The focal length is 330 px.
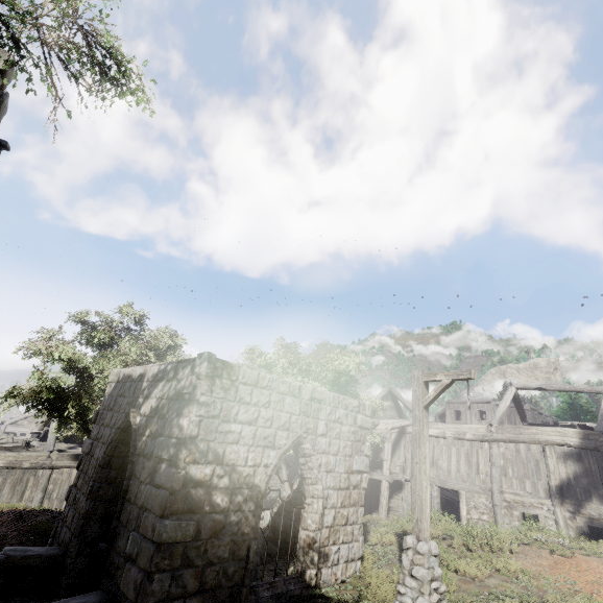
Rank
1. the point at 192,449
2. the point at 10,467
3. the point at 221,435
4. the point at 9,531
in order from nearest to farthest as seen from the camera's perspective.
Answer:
the point at 192,449
the point at 221,435
the point at 9,531
the point at 10,467

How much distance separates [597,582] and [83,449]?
14570 millimetres

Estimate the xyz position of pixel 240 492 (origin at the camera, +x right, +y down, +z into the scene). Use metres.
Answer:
(-1.26, 3.99, 6.98)

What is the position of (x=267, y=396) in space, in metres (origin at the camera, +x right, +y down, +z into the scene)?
(-0.80, 2.28, 7.94)

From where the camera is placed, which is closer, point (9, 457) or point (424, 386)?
point (424, 386)

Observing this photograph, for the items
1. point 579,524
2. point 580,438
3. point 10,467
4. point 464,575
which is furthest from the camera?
point 10,467

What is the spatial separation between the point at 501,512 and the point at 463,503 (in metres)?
1.75

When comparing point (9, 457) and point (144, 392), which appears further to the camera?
point (9, 457)

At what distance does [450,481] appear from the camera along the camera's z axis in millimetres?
17651

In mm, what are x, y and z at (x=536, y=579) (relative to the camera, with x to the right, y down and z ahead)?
(6288, 7445, 8784)

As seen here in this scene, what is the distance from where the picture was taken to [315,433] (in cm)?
880

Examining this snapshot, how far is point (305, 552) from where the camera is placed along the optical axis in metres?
7.98

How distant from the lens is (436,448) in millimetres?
18871

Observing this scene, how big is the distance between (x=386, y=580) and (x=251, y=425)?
5.50 metres

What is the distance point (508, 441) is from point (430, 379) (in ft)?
40.7

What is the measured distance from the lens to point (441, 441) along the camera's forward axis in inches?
742

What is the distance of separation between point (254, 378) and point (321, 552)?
4.67 m

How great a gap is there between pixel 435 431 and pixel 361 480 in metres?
11.5

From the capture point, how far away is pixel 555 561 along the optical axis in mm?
9676

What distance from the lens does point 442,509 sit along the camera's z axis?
67.0 ft

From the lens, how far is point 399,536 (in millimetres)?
11285

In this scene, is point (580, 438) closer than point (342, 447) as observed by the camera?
No

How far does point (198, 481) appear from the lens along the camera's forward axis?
253 inches
